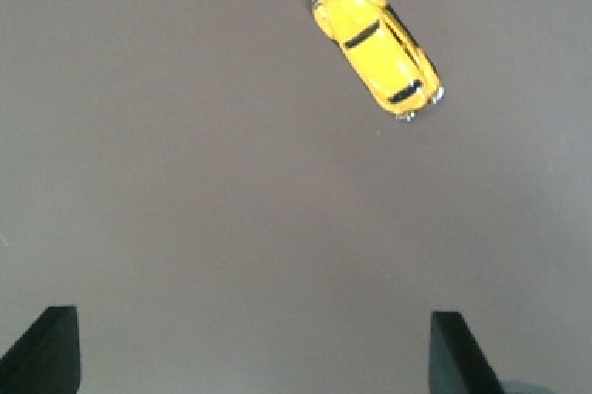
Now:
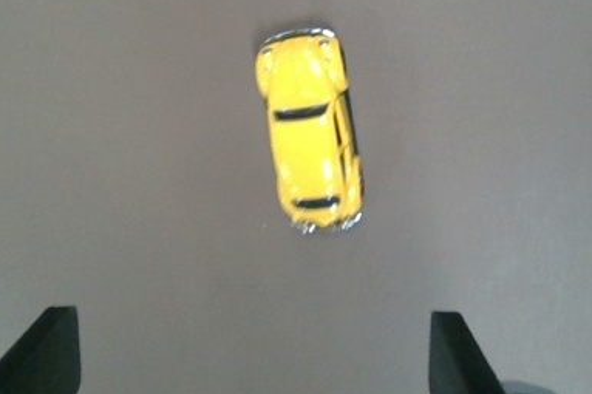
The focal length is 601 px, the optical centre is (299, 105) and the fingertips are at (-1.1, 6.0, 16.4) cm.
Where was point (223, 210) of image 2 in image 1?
[344, 134]
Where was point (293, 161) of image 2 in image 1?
[374, 72]
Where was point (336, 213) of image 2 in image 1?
[423, 94]
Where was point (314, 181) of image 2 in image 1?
[397, 79]
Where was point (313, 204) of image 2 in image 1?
[403, 95]
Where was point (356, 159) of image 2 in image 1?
[419, 50]
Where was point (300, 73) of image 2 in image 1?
[349, 8]
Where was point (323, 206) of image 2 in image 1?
[411, 92]
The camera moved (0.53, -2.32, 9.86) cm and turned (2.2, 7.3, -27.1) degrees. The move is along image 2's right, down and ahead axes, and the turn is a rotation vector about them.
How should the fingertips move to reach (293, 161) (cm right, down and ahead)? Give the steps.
In image 1: (374, 72)
Lens distortion: small
With the camera's turn undone = (374, 72) rotated by (-2.2, -7.3, 27.1) degrees = (301, 114)
Disparity in y = 114 - 161 = -47 px
Pixels from centre = 114 - 105 = 9 px
Depth = (focal length * move down - pixels from centre * move ahead) / disparity = (601 * (-2.32) - 9 * 9.86) / (-47) = (-1394.32 - 88.74) / (-47) = -1483.06 / (-47) = 31.6 cm
Right of the camera = (x - centre x) * depth / focal length = (293 - 299) * 31.6 / 601 = -0.3 cm
Down from the camera = (y - centre y) * depth / focal length = (161 - 105) * 31.6 / 601 = 2.9 cm
Offset = (right, down, depth) - fingertips = (-0.3, 2.9, 31.6) - (-1.1, 6.0, 16.4) = (0.8, -3.1, 15.2) cm
Between the fingers? no
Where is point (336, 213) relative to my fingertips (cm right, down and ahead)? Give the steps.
In image 1: (423, 94)
Lens distortion: small
With the camera's turn undone = (423, 94) rotated by (-2.2, -7.3, 27.1) degrees = (334, 155)
Disparity in y = 155 - 213 = -58 px
Pixels from centre = 155 - 105 = 50 px
Depth = (focal length * move down - pixels from centre * move ahead) / disparity = (601 * (-2.32) - 50 * 9.86) / (-58) = (-1394.32 - 493) / (-58) = -1887.32 / (-58) = 32.5 cm
Right of the camera = (x - centre x) * depth / focal length = (336 - 299) * 32.5 / 601 = 2.0 cm
Down from the camera = (y - centre y) * depth / focal length = (213 - 105) * 32.5 / 601 = 5.8 cm
Offset = (right, down, depth) - fingertips = (2.0, 5.8, 32.5) - (-1.1, 6.0, 16.4) = (3.1, -0.2, 16.1) cm
Between the fingers? no
